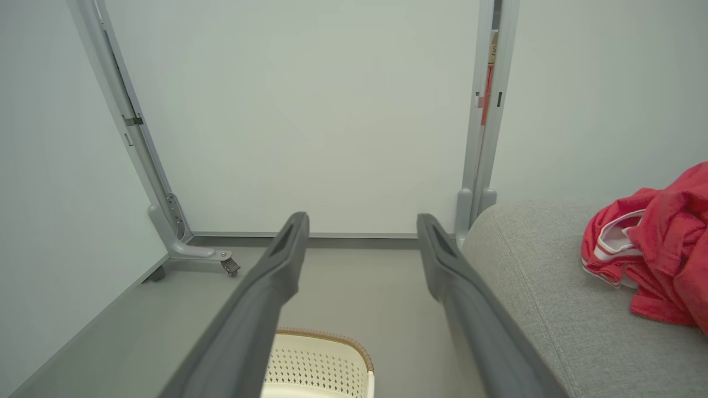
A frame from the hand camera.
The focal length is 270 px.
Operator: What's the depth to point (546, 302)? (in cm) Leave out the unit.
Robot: 29.8
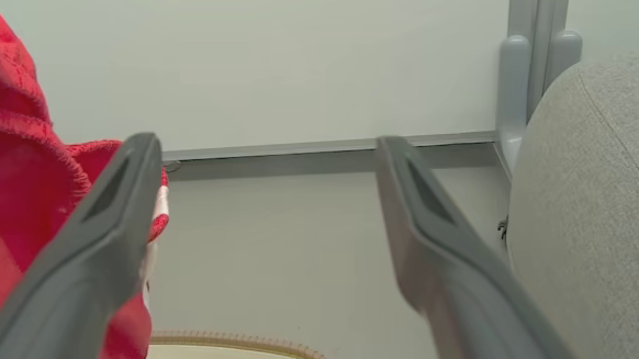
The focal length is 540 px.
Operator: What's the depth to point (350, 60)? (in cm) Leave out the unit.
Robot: 80.6
